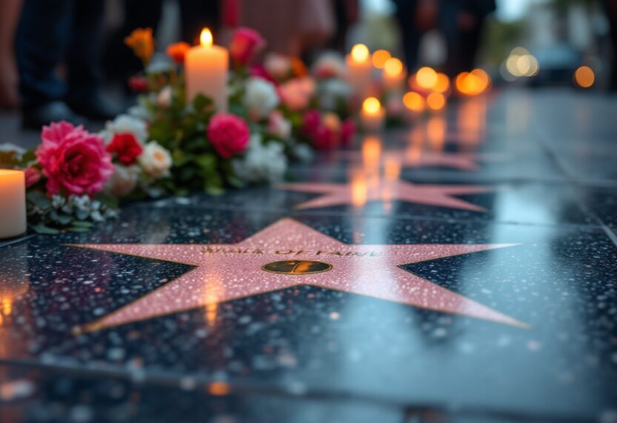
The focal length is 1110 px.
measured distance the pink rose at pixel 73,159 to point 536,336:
2.9 ft
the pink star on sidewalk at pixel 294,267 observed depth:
5.6 ft
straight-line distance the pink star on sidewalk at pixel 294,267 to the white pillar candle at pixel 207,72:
2.7 ft
